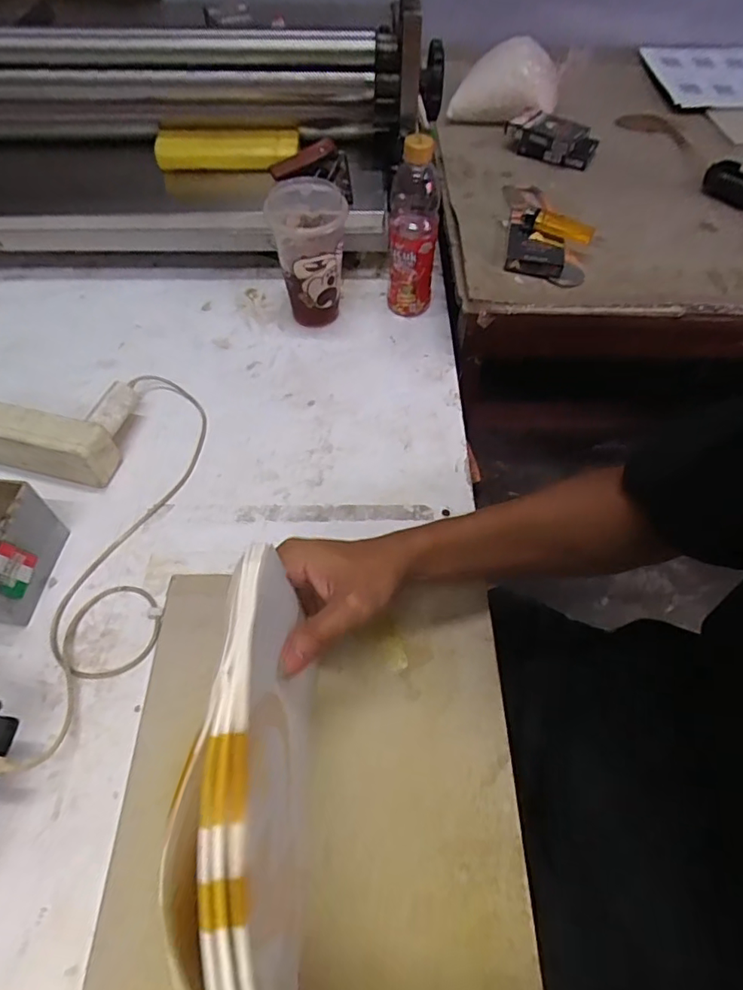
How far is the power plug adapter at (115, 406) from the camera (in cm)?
55.7
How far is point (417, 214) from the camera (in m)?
0.615
